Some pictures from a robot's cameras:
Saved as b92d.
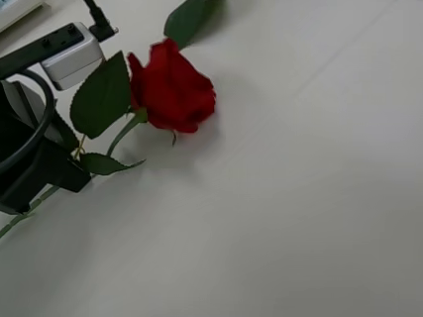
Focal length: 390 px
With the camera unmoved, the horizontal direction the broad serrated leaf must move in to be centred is right.
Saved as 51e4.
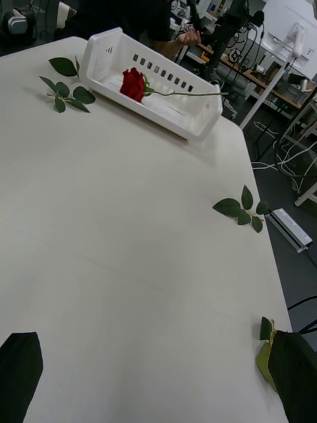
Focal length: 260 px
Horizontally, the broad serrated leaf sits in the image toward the left.
